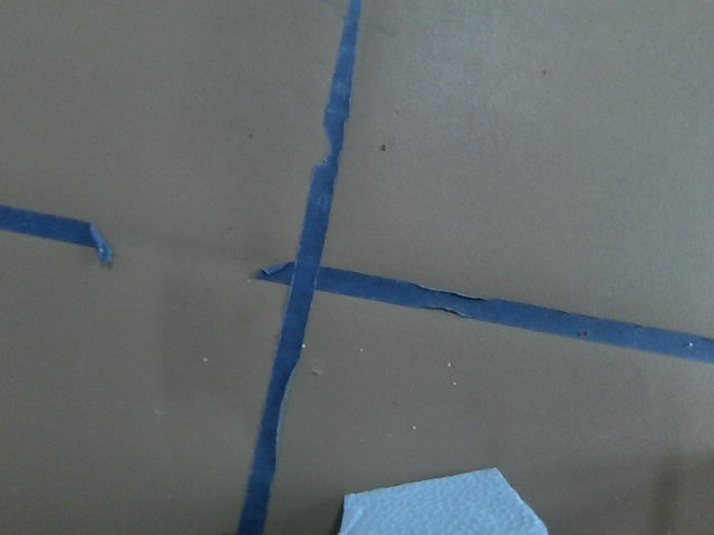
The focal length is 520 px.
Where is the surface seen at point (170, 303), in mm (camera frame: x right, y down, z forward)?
(-76, 15, 209)

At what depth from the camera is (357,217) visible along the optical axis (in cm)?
21.1

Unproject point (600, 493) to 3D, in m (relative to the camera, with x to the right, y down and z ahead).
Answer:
(0.095, 0.089, 0.201)

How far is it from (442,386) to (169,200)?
13.4 centimetres

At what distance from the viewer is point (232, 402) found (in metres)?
0.206

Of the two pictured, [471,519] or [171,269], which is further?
[171,269]

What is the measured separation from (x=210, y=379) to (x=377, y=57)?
149 mm

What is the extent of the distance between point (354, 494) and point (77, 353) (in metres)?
0.124

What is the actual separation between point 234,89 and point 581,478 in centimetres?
21.0

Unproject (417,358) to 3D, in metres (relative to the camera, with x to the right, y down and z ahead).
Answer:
(0.024, 0.037, 0.206)

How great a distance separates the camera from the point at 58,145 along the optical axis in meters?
0.215

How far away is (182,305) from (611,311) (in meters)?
0.173

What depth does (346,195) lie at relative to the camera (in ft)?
0.695

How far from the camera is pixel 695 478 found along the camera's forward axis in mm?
201

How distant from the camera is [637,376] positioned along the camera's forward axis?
0.672 ft

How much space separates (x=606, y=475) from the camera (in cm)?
20.2

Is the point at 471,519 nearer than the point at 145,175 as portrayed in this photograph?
Yes

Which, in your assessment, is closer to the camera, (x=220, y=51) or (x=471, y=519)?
(x=471, y=519)

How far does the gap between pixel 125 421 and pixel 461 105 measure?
0.188 metres

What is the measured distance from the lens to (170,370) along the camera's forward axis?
0.207m

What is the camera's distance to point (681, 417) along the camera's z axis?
0.203m
